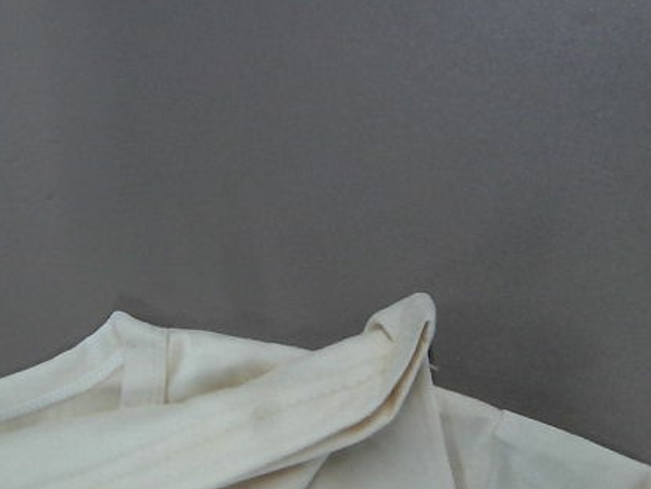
The 3D distance between the spot at pixel 321,145 and the spot at pixel 22,455 comes to 15.6 cm.
Along the camera's viewing axis, the spot at pixel 640,295 is 22.3 cm out.
distance from the spot at pixel 313,220 to the spot at pixel 411,429 is roughly 7.6 cm
The distance from the camera to the spot at pixel 313,220 is 24.8 cm.
The photo places the spot at pixel 321,145 at a depth of 24.8 cm.
The distance from the camera to the spot at pixel 411,429 comes out to 23.5 cm.
